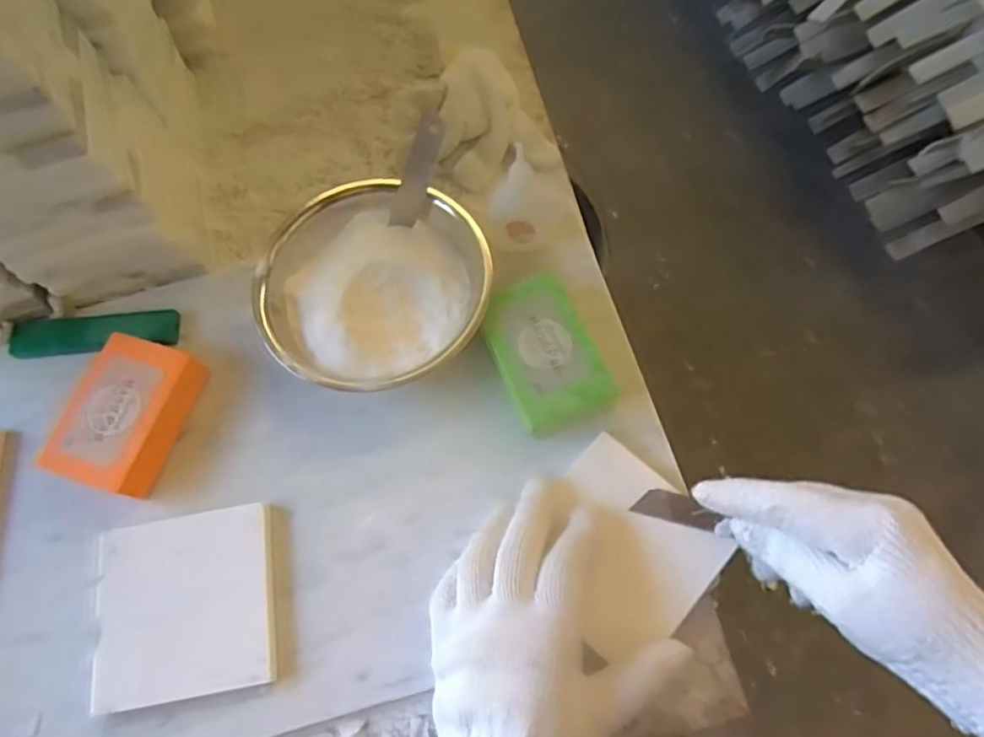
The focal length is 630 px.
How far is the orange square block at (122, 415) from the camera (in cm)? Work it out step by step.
Opposite edges: (159, 344), (89, 486)
Physical size ~ 10.1 cm
Size in the image = sqrt((159 - 89)**2 + (486 - 344)**2) = 158 px
Distance from the camera = focal length * physical size / size in the image = 630 * 10.1 / 158 = 40.3 cm
